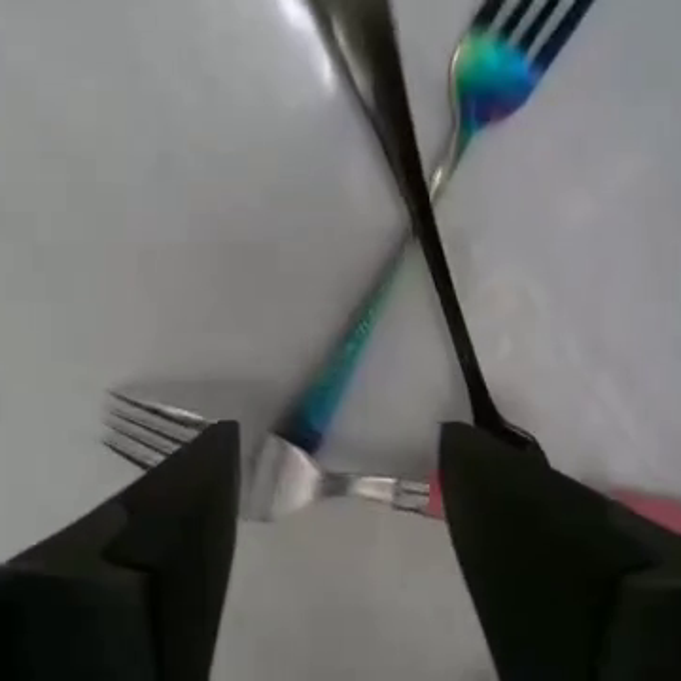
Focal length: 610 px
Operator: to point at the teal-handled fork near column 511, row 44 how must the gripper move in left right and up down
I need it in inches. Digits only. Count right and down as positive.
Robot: [1.9, -2.9]
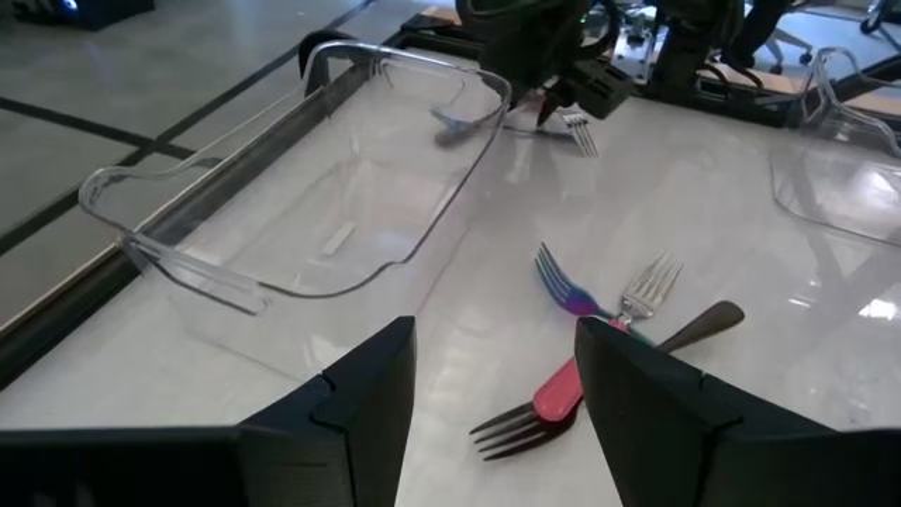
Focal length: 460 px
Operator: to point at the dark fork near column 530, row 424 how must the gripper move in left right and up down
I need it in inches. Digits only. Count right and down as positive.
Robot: [1.4, 5.5]
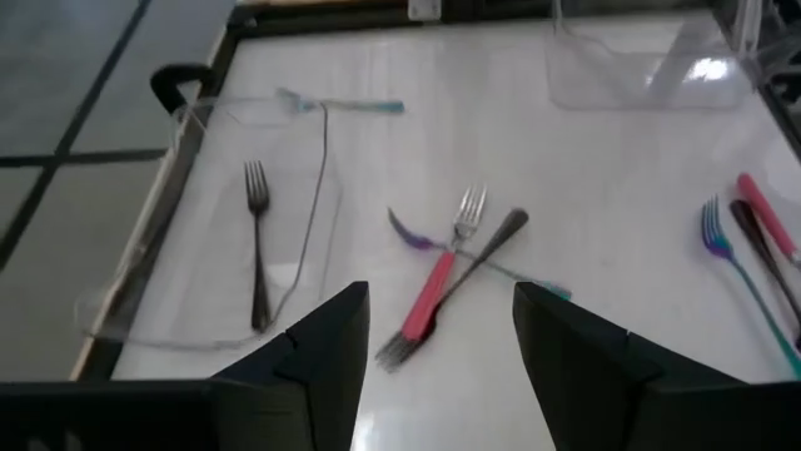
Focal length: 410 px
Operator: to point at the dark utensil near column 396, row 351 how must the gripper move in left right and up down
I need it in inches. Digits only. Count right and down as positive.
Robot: [-0.7, 7.5]
